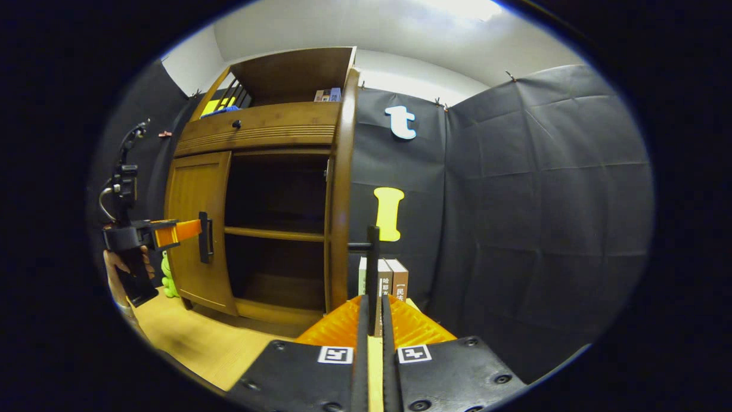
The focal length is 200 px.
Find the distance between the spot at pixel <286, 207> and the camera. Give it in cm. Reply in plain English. 74.5 cm from the camera.
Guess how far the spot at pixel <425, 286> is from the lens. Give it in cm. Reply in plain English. I'd estimate 102.7 cm.
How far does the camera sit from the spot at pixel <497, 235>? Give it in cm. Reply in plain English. 70.1 cm from the camera.
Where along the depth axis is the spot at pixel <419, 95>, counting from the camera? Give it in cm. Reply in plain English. 121.2 cm, roughly.
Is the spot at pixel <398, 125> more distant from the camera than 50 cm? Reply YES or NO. YES
